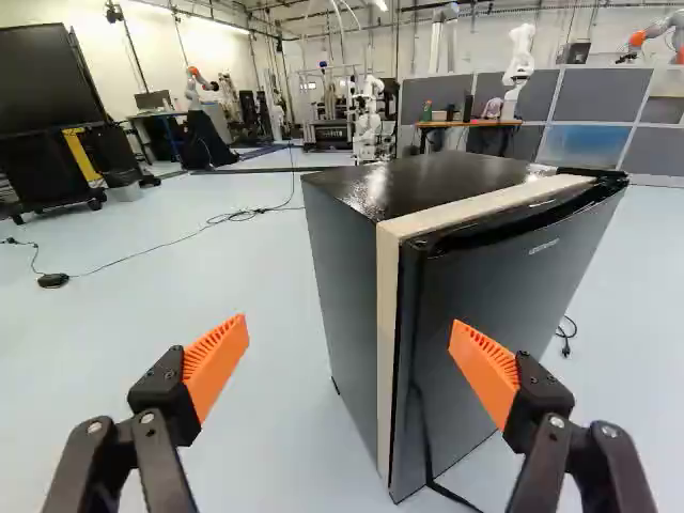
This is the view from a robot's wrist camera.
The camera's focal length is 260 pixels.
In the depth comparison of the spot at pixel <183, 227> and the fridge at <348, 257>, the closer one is the fridge at <348, 257>.
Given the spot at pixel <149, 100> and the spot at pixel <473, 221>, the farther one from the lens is the spot at pixel <149, 100>.
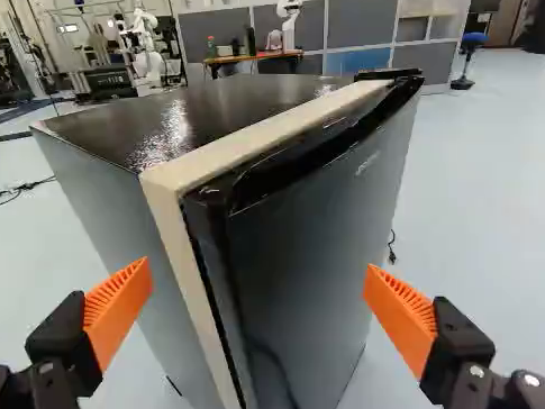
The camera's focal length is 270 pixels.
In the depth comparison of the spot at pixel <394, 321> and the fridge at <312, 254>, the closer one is the spot at pixel <394, 321>.
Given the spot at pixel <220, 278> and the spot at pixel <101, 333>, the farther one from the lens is the spot at pixel <220, 278>.
